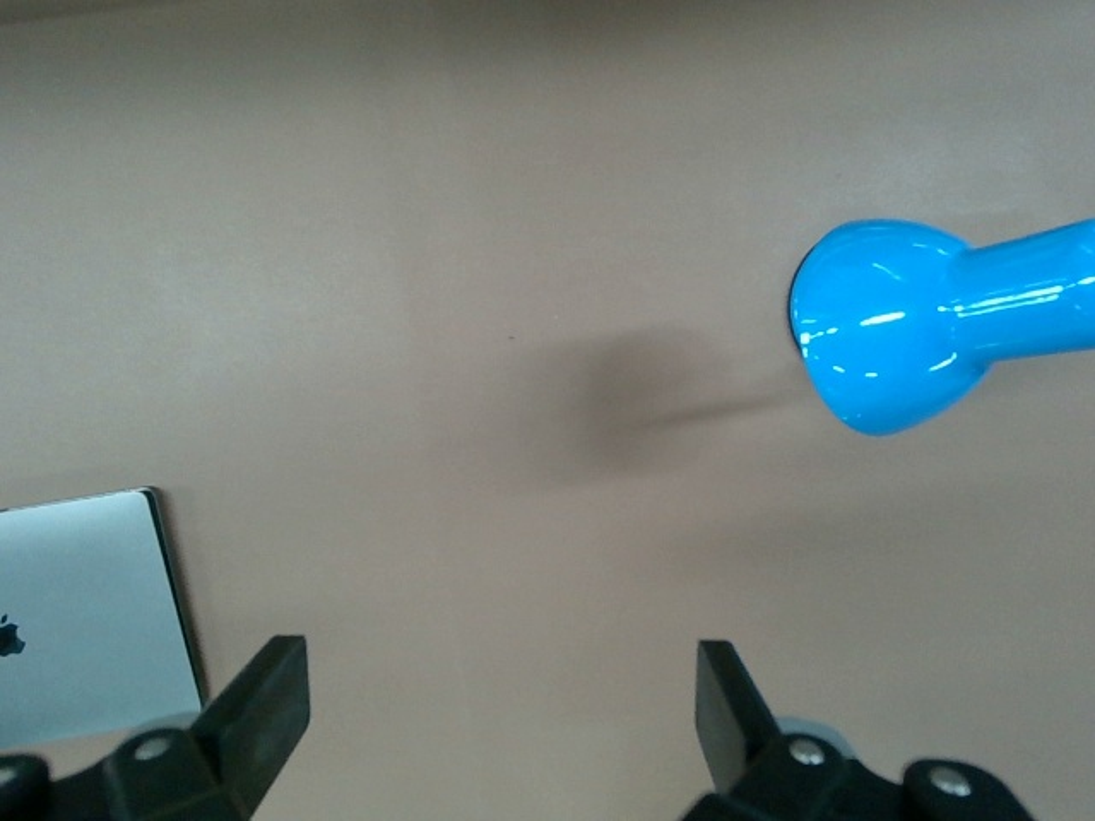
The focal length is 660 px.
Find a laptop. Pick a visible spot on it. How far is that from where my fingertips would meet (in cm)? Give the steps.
Where the fingertips would meet: at (508, 654), depth ≈ 16.4 cm
Laptop: at (96, 649), depth ≈ 58.2 cm
Forward = object depth − fingertip depth = 58.2 − 16.4 = 41.8 cm
Right of the fingertips ≈ -39.3 cm
Down from the fingertips ≈ 15.0 cm
Straight-line distance = √(forward² + right² + down²) = √(41.8² + (-39.3)² + 15.0²) = 59.3 cm
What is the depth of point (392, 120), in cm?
54.9
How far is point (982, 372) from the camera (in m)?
0.321
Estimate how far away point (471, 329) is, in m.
0.568
